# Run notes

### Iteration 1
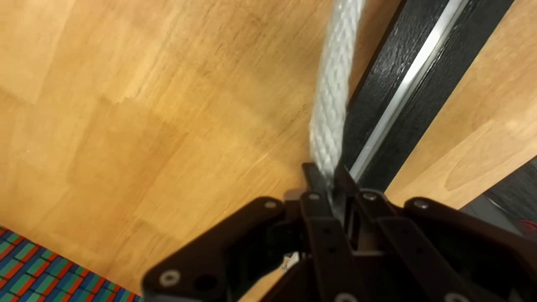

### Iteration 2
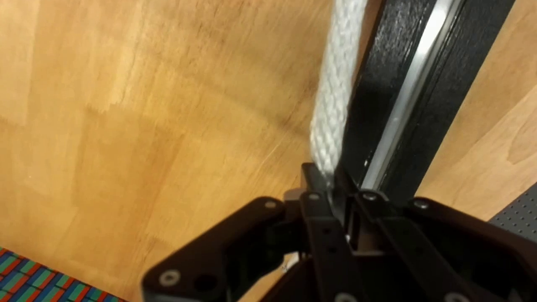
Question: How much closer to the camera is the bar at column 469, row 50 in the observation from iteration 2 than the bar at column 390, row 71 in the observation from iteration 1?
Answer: 5.7 cm

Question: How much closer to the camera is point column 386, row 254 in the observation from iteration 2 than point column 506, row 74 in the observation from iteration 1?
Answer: 19.7 cm

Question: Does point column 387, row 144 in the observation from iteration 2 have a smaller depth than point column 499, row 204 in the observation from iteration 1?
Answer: Yes

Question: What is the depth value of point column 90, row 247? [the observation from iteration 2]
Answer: Approximately 40.2 cm

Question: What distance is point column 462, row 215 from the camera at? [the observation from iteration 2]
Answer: Approximately 11.5 cm

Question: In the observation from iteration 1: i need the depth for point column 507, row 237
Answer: Approximately 10.1 cm

